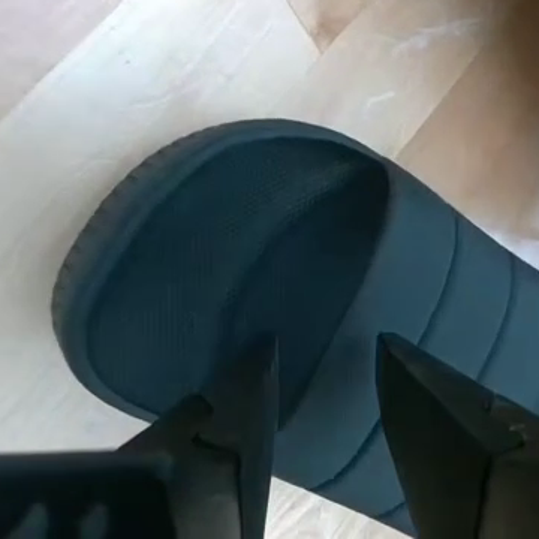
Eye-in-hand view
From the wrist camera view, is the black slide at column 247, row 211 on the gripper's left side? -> yes
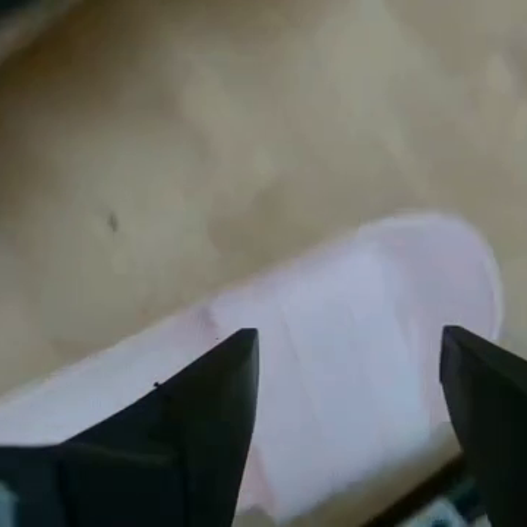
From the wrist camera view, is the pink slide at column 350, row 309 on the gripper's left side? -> no
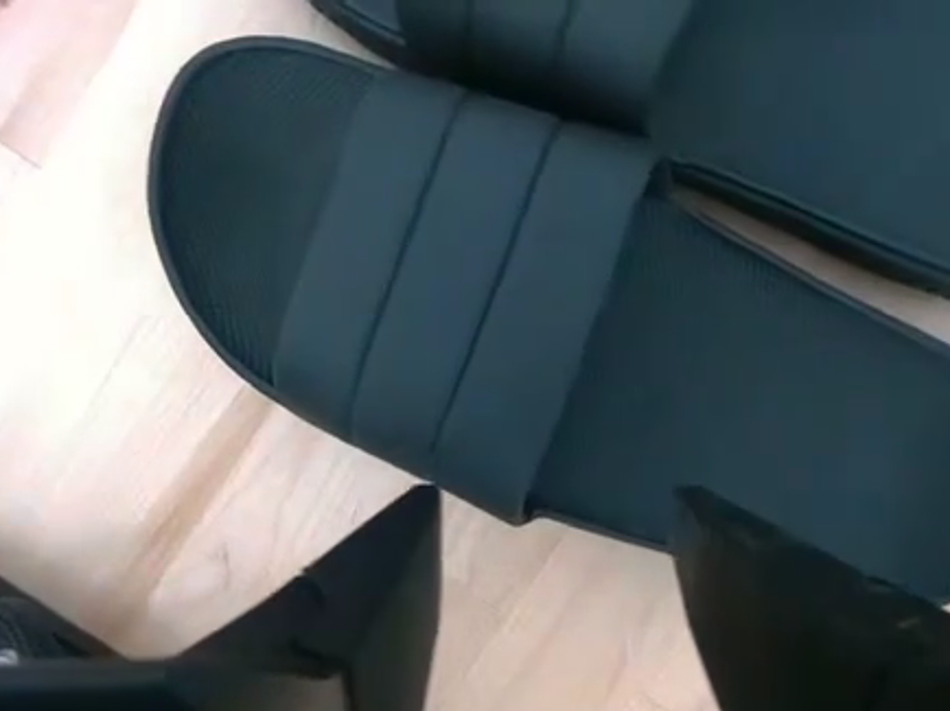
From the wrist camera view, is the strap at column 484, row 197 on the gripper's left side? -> yes
